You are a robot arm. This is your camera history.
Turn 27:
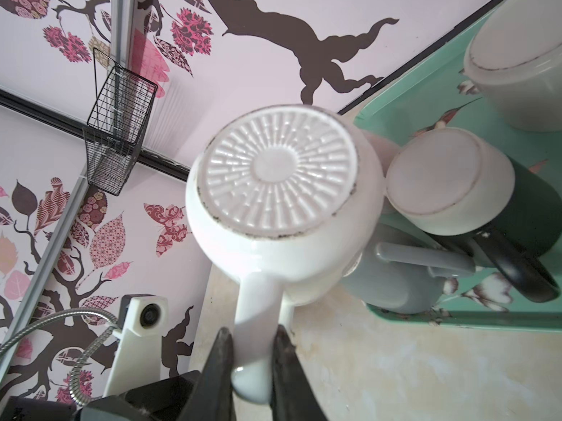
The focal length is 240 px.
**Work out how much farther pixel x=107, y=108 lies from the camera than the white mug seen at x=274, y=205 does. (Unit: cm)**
47.9 cm

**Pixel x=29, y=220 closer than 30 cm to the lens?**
no

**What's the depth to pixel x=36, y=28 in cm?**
42.0 cm

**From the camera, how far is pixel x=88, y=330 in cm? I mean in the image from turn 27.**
62.2 cm

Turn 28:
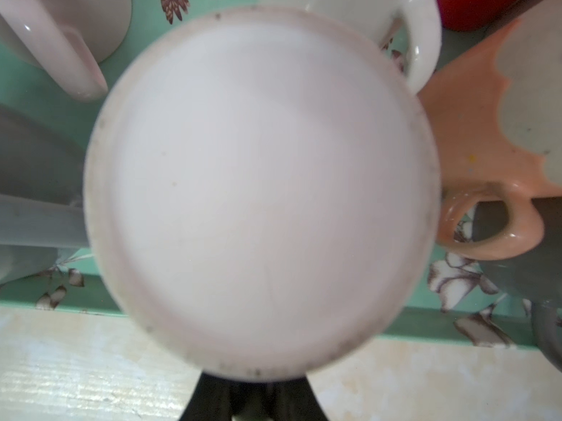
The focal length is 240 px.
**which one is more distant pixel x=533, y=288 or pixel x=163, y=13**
pixel x=533, y=288

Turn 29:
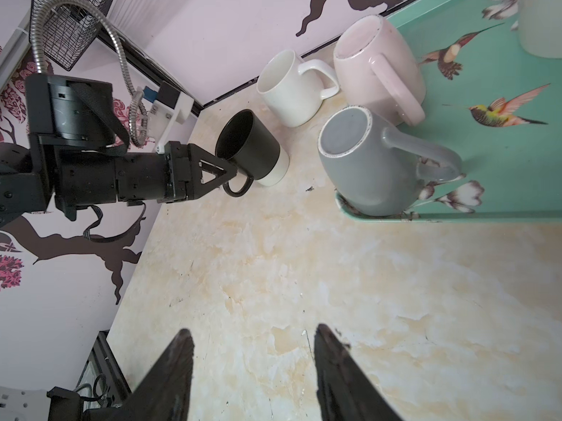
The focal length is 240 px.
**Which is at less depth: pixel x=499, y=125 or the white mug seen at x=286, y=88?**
pixel x=499, y=125

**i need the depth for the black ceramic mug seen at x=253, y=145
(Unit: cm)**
35.8 cm

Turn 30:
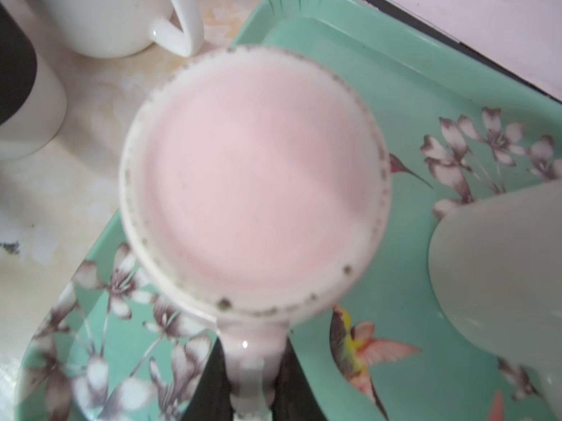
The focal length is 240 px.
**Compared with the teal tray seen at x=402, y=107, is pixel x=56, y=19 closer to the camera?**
yes

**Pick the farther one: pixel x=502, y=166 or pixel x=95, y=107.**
pixel x=502, y=166

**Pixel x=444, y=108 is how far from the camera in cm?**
19.1 cm

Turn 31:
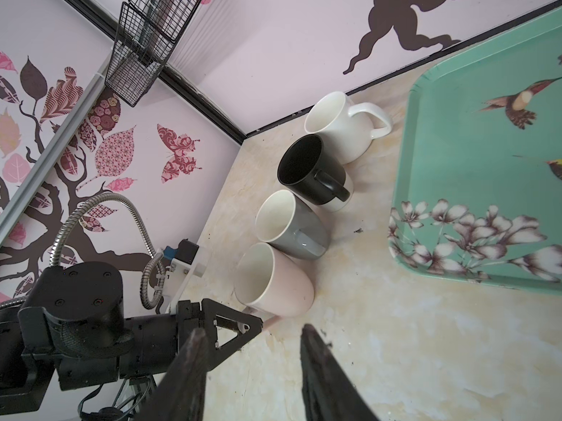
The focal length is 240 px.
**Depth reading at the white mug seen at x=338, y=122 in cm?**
38.5 cm

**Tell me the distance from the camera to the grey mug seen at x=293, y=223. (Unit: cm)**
32.9 cm

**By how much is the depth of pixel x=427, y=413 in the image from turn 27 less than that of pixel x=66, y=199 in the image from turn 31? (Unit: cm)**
33.4 cm

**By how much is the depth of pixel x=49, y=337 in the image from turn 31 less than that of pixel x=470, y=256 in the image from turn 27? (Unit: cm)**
5.4 cm

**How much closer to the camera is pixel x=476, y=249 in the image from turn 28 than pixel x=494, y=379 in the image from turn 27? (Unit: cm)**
7.8 cm

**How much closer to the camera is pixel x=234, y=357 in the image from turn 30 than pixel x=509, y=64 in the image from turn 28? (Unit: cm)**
5.3 cm

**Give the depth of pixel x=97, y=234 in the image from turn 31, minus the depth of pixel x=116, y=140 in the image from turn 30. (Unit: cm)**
48.1 cm

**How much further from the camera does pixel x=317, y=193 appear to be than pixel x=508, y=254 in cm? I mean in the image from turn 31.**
12.3 cm

